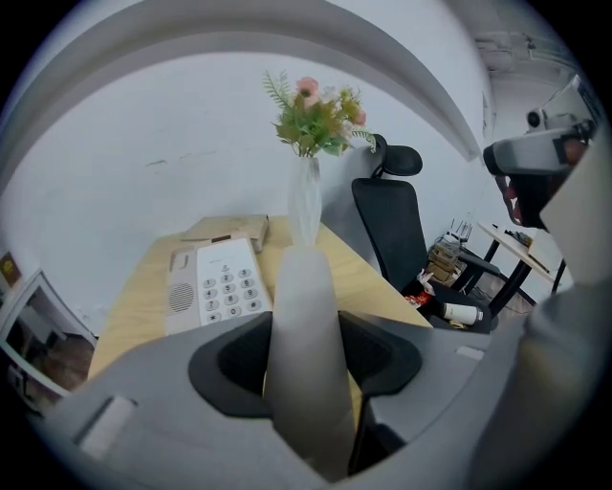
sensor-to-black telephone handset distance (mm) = No black telephone handset in this image
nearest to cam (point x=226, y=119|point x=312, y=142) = point x=312, y=142
